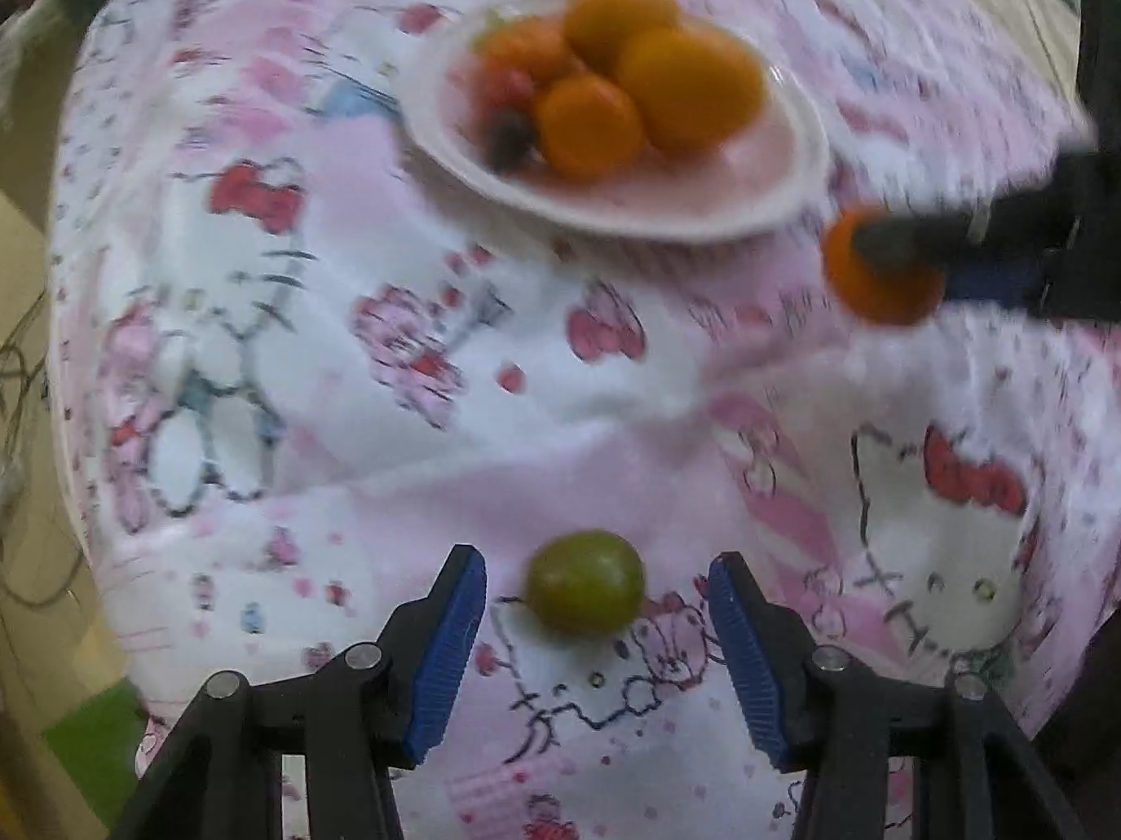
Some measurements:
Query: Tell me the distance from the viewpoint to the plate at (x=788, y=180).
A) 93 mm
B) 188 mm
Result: B
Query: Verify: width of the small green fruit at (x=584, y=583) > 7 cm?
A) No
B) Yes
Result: A
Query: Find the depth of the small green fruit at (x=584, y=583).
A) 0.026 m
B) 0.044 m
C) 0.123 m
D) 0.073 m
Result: C
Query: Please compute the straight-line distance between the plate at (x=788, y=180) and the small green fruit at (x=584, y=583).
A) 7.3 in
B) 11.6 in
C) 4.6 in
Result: A
